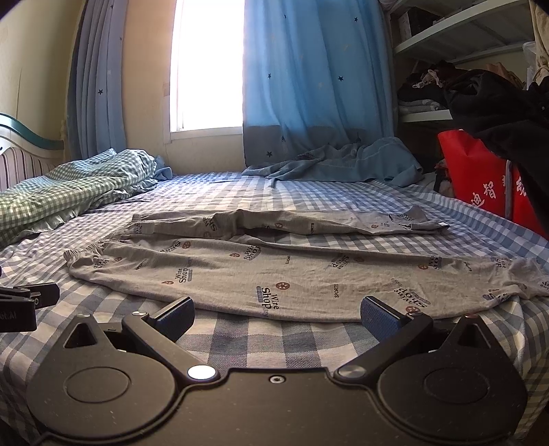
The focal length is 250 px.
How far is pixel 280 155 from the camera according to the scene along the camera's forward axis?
151.8 cm

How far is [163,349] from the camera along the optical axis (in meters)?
0.064

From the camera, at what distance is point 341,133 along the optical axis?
1.453m

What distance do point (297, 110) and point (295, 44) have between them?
464mm

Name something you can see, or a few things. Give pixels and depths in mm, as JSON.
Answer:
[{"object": "red bag", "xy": [480, 175], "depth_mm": 500}]

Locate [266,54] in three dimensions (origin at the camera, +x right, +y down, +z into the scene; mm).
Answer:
(-74, -1127, 1291)

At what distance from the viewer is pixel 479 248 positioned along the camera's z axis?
0.384 meters

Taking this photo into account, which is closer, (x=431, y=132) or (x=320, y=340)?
(x=320, y=340)

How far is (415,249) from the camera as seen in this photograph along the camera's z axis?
0.397 metres

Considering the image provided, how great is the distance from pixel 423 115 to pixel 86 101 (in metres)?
2.018

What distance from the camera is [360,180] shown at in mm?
1148

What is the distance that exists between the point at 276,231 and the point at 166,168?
113.6cm

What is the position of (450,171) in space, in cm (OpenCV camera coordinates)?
(53.6, -20.4, 65.2)

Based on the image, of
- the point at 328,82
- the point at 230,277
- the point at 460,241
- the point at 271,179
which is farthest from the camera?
the point at 328,82

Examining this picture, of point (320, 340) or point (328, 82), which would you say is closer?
point (320, 340)

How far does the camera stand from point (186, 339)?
211 mm

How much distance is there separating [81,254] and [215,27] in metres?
1.669

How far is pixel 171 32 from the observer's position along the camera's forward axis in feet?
3.870
